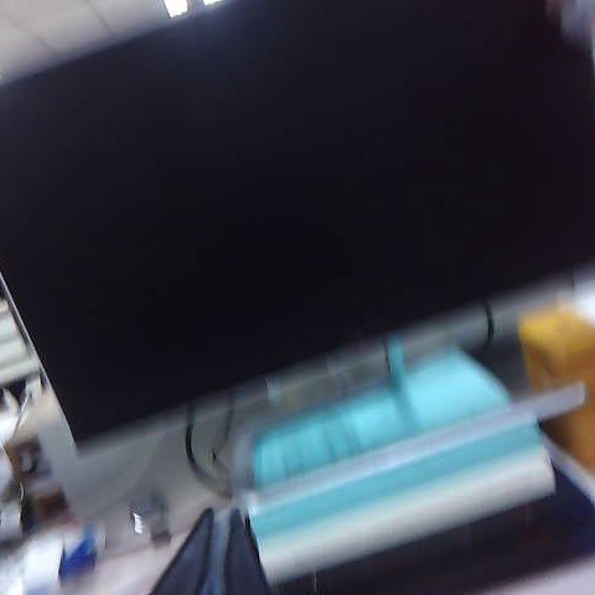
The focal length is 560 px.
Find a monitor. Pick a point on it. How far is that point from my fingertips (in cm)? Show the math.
Where the fingertips would meet: pixel (219, 515), depth ≈ 9.6 cm
Monitor: pixel (277, 211), depth ≈ 47.5 cm
Ahead = object depth - fingertip depth = 47.5 - 9.6 = 37.9 cm
Right of the fingertips ≈ 1.3 cm
Down from the fingertips ≈ -10.8 cm
Distance = √(ahead² + right² + down²) = √(37.9² + 1.3² + (-10.8)²) = 39.4 cm
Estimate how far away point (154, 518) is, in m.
0.697
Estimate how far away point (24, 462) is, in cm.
76.1
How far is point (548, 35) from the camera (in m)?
0.455
